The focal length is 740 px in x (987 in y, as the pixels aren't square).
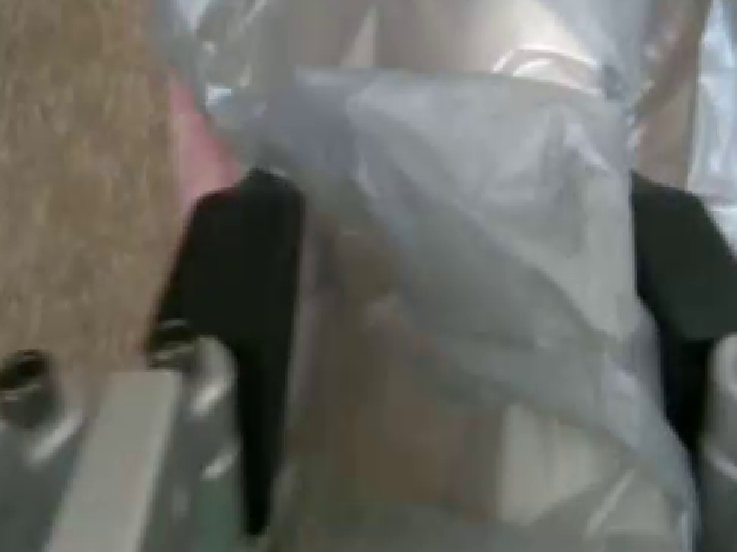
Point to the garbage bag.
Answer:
[546,84]

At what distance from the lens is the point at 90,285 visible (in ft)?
1.085

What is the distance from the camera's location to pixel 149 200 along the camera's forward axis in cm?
34.5

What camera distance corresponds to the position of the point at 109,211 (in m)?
0.339

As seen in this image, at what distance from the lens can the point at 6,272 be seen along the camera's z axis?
0.323 metres

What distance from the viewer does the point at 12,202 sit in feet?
1.080

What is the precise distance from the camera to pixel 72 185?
0.337 metres
